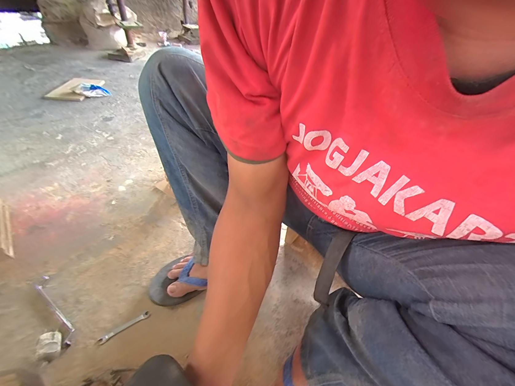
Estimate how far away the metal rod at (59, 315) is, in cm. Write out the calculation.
Opposite edges: (39, 280), (71, 345)
Actual size across the view: about 15.3 cm
Apparent size = sqrt((71 - 39)^2 + (345 - 280)^2) = 72 px
Focal length: about 230 px
Depth = focal length * actual size / apparent size = 230 * 15.3 / 72 = 48.9 cm
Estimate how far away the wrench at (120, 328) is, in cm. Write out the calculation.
Opposite edges: (96, 343), (149, 312)
Actual size across the view: about 12.8 cm
Apparent size = sqrt((149 - 96)^2 + (343 - 312)^2) = 61 px
Depth = focal length * actual size / apparent size = 230 * 12.8 / 61 = 48.3 cm
